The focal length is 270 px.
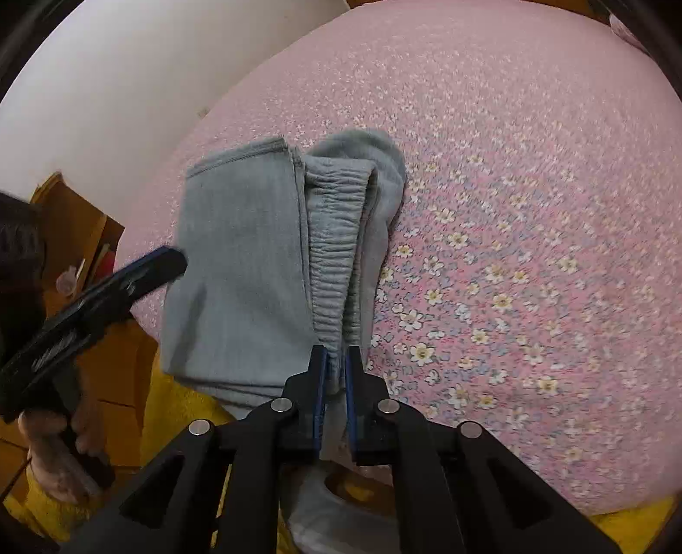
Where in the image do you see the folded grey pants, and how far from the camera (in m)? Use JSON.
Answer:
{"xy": [253, 264], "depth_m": 0.155}

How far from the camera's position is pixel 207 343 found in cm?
15.3

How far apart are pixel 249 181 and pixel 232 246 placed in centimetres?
4.4

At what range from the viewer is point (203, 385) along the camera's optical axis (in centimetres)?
14.9

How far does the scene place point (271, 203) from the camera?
0.156 metres

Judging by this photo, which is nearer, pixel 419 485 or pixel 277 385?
pixel 419 485

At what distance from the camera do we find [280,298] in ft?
0.482

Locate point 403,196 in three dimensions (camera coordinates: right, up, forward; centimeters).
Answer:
(5.2, 6.7, 21.4)

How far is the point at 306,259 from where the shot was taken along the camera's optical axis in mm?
148

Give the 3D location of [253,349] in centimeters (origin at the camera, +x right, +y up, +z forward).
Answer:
(-5.0, -4.1, 14.6)

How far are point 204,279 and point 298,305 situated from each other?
0.072 metres

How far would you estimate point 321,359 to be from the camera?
0.109 meters

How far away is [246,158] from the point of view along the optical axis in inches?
6.58

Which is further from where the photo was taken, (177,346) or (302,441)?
(177,346)

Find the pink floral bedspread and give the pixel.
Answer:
[534,212]

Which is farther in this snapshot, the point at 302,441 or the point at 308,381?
the point at 308,381

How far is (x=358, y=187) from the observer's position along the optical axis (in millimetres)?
157

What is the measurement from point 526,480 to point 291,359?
0.403 feet

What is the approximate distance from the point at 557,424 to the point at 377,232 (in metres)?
0.168
